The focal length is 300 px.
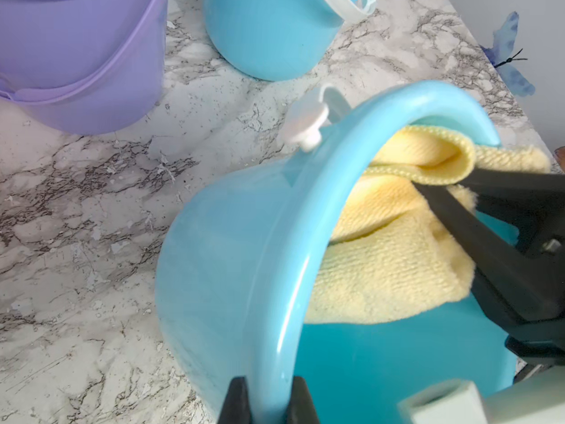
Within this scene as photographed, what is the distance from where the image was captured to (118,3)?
7.30 inches

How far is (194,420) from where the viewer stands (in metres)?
0.26

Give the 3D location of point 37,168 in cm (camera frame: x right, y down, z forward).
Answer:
(-24.0, -4.0, 27.9)

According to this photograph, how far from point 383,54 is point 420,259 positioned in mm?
420

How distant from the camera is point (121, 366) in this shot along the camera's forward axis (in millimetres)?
254

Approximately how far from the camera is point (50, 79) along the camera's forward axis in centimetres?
21.4

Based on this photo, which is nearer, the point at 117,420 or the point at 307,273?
the point at 307,273

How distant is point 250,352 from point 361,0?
1.234 feet

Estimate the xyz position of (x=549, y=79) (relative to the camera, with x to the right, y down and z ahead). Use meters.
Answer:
(0.455, -0.213, 0.562)

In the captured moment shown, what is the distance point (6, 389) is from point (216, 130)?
295 mm

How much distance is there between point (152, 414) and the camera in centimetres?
25.1

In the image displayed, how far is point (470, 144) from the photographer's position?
152 mm

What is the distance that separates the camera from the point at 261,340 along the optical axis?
79 millimetres

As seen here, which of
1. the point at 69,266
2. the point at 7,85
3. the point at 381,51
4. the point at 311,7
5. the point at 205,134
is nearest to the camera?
the point at 7,85

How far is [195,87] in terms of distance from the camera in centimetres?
36.1

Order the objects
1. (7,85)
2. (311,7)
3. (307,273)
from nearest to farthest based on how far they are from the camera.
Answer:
1. (307,273)
2. (7,85)
3. (311,7)

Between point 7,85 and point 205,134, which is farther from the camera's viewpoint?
point 205,134

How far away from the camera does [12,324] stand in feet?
0.78

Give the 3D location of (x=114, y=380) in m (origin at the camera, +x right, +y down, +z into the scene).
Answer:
(-0.146, 0.136, 0.249)

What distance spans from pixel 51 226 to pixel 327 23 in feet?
1.09

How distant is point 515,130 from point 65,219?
0.64m

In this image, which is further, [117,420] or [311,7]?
[311,7]

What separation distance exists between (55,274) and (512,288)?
32.9 cm
